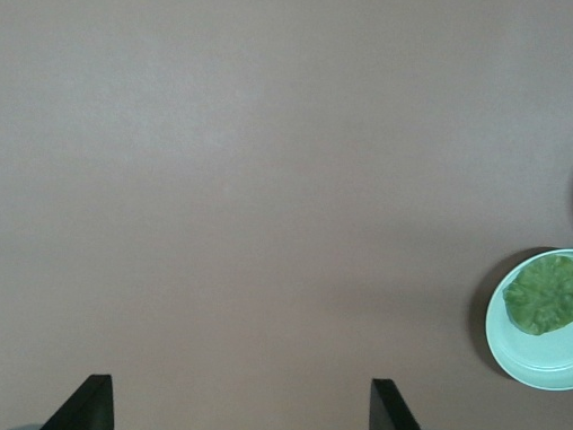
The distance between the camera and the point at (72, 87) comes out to 59 cm.
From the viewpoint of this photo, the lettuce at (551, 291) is 59 cm away.
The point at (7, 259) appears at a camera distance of 62 cm.
